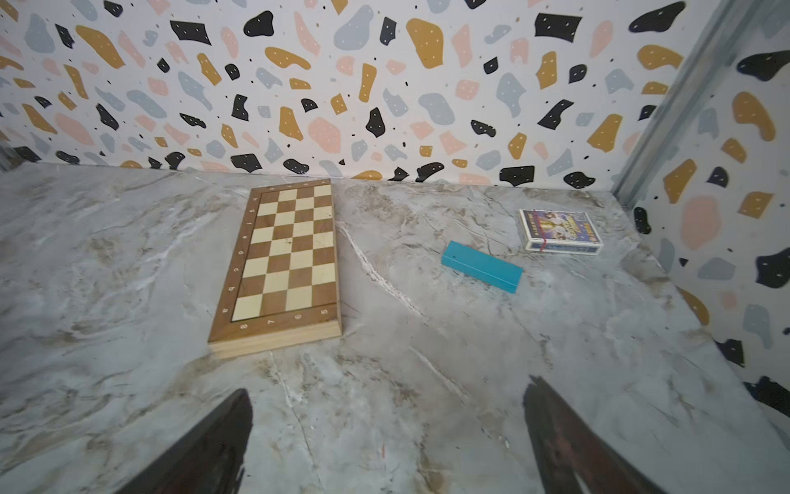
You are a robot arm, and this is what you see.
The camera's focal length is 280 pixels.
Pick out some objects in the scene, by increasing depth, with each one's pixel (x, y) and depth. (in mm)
- wooden chessboard box: [280, 288]; 292 mm
- teal rectangular box: [498, 273]; 317 mm

